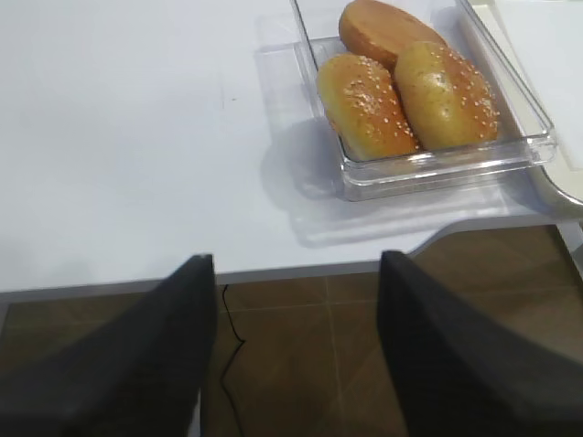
Operator: What depth does the camera see pixel (285, 271) at? Report lengths in cm. Roughly is fine.
Robot: The range from the camera to pixel (285, 271) is 31 cm.
Operator: Using depth, how far is pixel (258, 169) from pixel (352, 119)? Report lengths in cm. Roughly is fine.
Robot: A straight line from pixel (258, 169) to pixel (352, 119) would be 9 cm long.
Operator: Pixel (58, 56) or pixel (258, 169), farther from camera?
Robot: Ranking pixel (58, 56) and pixel (258, 169) by depth, the farther comes out as pixel (58, 56).
Operator: Figure out whether pixel (520, 122) or pixel (461, 102) is nearer the camera.
Robot: In the depth comparison of pixel (461, 102) and pixel (520, 122), the closer one is pixel (461, 102).
Operator: Which would the camera see as farther away: pixel (322, 383) or pixel (352, 119)?
Robot: Comparing how far pixel (322, 383) and pixel (352, 119) are from the camera, the farther is pixel (322, 383).
Operator: Please compute the straight-line distance between pixel (520, 122) and pixel (58, 56). Report lengths in cm. Roughly is fine.
Robot: A string stretched from pixel (520, 122) to pixel (58, 56) would measure 40 cm.
